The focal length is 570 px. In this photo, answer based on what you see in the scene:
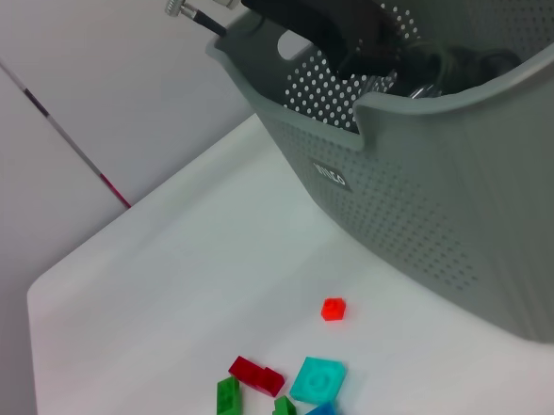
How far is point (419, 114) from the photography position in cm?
24.6

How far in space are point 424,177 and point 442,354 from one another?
0.496 feet

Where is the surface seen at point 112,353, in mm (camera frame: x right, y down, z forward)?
(-167, 149, 588)

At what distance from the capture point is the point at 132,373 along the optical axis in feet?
1.796

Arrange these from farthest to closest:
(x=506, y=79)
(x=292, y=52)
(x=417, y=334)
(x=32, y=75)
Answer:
(x=292, y=52)
(x=32, y=75)
(x=417, y=334)
(x=506, y=79)

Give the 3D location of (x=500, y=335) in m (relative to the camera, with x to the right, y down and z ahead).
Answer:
(0.146, 0.084, 0.373)

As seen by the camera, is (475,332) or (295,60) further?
(295,60)

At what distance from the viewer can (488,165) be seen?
25.7 centimetres

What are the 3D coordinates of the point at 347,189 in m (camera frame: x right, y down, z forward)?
(0.051, -0.013, 0.411)

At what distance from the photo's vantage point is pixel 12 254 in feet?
2.669

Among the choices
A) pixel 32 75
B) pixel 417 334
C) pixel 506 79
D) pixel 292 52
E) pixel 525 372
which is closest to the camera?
pixel 506 79

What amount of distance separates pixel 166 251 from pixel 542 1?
470mm

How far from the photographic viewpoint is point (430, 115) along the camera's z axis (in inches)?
9.71

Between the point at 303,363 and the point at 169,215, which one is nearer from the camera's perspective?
the point at 303,363

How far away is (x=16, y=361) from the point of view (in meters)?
0.874

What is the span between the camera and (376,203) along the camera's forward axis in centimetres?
37.9

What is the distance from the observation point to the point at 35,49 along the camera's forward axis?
0.735 meters

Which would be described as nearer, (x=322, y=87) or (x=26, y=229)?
(x=322, y=87)

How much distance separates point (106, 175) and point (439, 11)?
50.6 cm

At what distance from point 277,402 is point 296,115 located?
0.203m

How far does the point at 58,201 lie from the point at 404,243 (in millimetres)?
582

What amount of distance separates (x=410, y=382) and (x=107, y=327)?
369 mm

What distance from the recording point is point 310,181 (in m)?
0.514
